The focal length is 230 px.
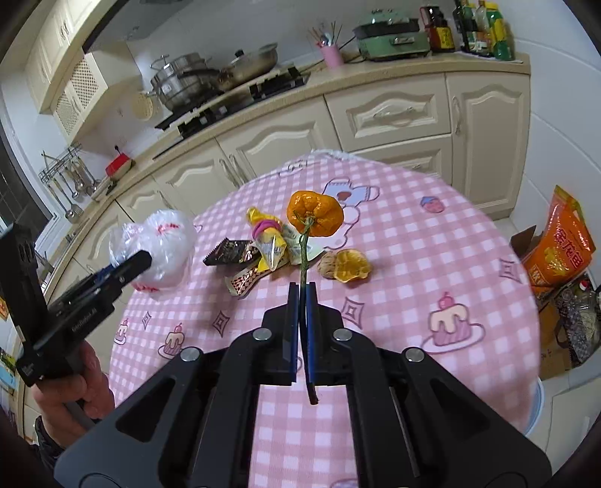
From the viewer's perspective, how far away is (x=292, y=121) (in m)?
0.690

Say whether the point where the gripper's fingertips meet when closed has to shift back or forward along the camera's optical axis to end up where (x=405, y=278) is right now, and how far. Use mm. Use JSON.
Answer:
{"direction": "forward", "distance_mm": 65}

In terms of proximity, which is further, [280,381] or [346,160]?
[346,160]

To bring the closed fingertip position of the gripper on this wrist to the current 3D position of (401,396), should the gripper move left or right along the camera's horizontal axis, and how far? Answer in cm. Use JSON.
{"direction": "right", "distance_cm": 3.3}

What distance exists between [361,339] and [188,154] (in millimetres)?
932

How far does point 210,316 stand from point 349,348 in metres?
0.222

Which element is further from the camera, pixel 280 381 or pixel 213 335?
pixel 213 335

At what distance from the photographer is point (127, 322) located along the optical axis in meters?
0.292

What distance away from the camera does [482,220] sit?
19.5 centimetres

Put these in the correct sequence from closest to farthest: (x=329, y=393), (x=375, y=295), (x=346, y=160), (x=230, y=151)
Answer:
1. (x=329, y=393)
2. (x=375, y=295)
3. (x=346, y=160)
4. (x=230, y=151)

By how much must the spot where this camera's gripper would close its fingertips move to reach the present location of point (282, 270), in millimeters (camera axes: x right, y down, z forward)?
(-23, 8, 129)

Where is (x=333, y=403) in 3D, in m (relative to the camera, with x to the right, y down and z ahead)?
(0.024, 0.132, 0.140)

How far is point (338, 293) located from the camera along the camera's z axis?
8.34 inches

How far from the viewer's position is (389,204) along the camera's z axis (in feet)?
0.875

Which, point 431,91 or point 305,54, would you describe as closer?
point 431,91

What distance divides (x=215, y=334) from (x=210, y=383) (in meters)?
0.186

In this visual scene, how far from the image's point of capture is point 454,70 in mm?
472

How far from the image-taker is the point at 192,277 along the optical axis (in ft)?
1.018

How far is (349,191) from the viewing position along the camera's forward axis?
31.3cm

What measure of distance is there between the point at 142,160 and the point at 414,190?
5.115 feet

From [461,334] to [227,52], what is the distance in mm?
1424

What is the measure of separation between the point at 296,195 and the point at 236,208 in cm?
25.5

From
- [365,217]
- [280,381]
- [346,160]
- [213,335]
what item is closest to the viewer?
[280,381]

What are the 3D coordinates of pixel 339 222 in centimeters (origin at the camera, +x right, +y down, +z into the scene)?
(2.6, -0.6, 16.4)

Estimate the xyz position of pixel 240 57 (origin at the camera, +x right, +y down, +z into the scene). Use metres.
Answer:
(-0.231, -0.656, 0.672)

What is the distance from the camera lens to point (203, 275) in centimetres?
30.5

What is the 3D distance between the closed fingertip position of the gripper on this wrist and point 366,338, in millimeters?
56
